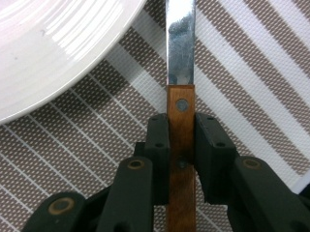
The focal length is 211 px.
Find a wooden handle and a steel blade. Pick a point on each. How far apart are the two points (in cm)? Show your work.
Wooden handle: pixel (181, 103), depth ≈ 9.3 cm
Steel blade: pixel (180, 42), depth ≈ 9.1 cm
Difference in the image plane ≈ 2.6 cm
Depth difference = 9.3 - 9.1 = 0.2 cm
Straight-line distance = √(difference in the image plane² + depth difference²) = √(2.6² + 0.2²) = 2.6 cm
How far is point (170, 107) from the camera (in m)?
0.093
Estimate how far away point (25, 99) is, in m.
0.086
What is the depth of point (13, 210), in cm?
11.9
